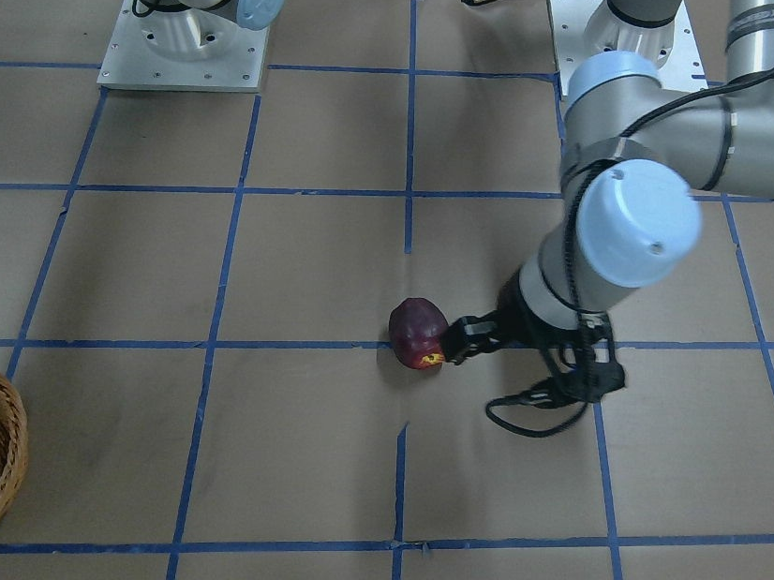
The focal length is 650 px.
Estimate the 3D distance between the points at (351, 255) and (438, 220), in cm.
13.4
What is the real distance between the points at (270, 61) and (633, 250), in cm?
85.5
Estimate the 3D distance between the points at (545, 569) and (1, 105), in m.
1.042
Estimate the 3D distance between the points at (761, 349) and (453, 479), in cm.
44.2
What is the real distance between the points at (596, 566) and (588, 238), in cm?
47.3
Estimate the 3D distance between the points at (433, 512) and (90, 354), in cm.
47.6
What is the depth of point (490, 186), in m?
0.984
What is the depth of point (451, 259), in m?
0.920
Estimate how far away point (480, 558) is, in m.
0.730
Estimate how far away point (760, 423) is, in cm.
82.7
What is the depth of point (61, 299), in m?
0.862
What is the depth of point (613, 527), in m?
0.753
